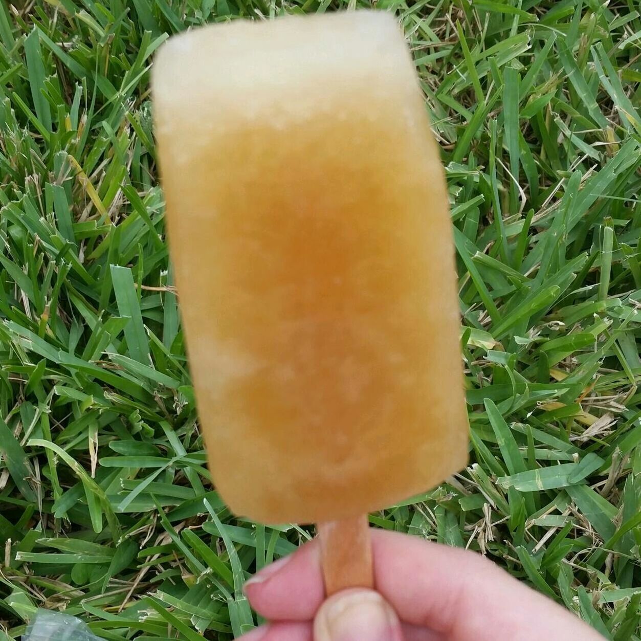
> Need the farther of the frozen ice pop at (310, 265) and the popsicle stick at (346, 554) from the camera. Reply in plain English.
Between the frozen ice pop at (310, 265) and the popsicle stick at (346, 554), the more distant from the lens is the popsicle stick.
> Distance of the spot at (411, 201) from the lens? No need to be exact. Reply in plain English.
The camera sees the spot at (411, 201) at a depth of 18 cm.
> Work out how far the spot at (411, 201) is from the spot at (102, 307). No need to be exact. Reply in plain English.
The actual distance between the spot at (411, 201) and the spot at (102, 307) is close to 13 cm.
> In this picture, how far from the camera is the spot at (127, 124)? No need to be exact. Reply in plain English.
The camera sees the spot at (127, 124) at a depth of 31 cm.
